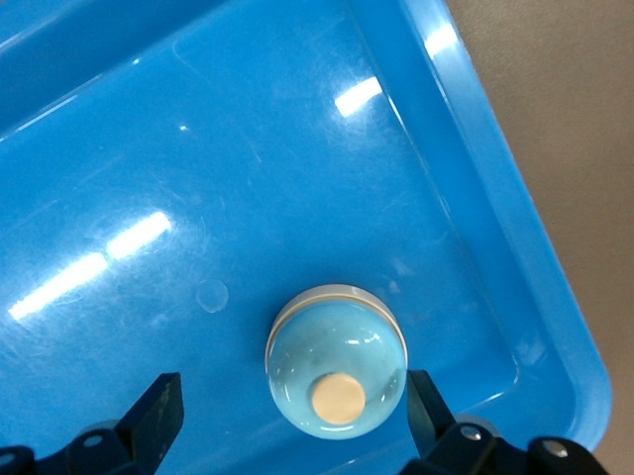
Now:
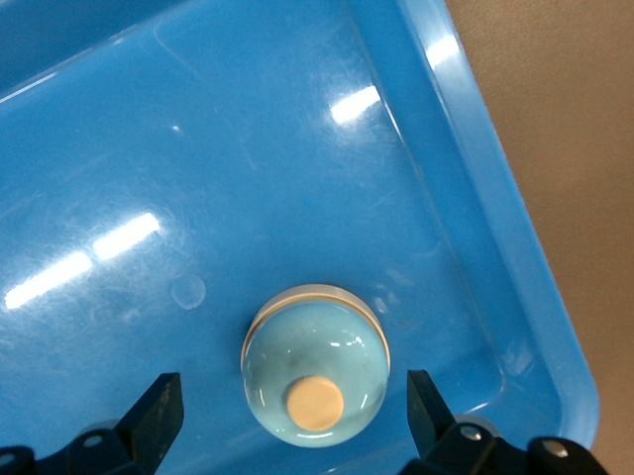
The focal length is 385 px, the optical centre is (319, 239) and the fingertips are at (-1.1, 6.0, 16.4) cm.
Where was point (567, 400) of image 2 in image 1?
[580, 388]
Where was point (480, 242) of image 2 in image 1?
[485, 227]
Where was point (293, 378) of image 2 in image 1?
[317, 375]
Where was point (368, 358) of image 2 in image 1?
[386, 354]
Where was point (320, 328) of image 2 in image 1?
[339, 327]
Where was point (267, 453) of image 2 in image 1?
[292, 446]
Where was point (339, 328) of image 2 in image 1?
[357, 326]
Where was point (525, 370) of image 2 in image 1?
[538, 360]
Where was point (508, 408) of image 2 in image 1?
[524, 397]
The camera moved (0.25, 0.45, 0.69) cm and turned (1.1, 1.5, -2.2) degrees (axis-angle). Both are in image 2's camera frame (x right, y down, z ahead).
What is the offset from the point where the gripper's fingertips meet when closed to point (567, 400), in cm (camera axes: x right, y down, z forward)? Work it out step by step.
In image 1: (580, 388)
Lens distortion: small
With the camera's turn undone = (580, 388) rotated by (-1.1, -1.5, 2.2) degrees = (562, 404)
Parallax in x = 562 - 567 = -5 px, too small to triangulate
Depth: about 14.7 cm
Right of the camera: about 9.6 cm
Down from the camera: about 6.3 cm
From the fingertips = (right, down, depth) - fingertips = (9.6, 6.3, 14.7) - (-1.1, 6.0, 16.4) = (10.7, 0.3, -1.7) cm
Would closing now pinch that exact spot? no
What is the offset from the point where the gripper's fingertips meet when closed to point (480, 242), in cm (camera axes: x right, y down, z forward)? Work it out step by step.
In image 1: (485, 227)
Lens distortion: small
With the camera's turn undone = (485, 227) rotated by (-1.1, -1.5, 2.2) degrees = (473, 241)
Parallax in x = 473 - 480 = -7 px, too small to triangulate
Depth: about 14.9 cm
Right of the camera = (x - centre x) * depth / focal length = (480 - 319) * 14.9 / 385 = 6.2 cm
Down from the camera = (y - centre y) * depth / focal length = (242 - 239) * 14.9 / 385 = 0.1 cm
From the fingertips = (right, down, depth) - fingertips = (6.2, 0.1, 14.9) - (-1.1, 6.0, 16.4) = (7.3, -5.9, -1.5) cm
Would closing now pinch that exact spot? no
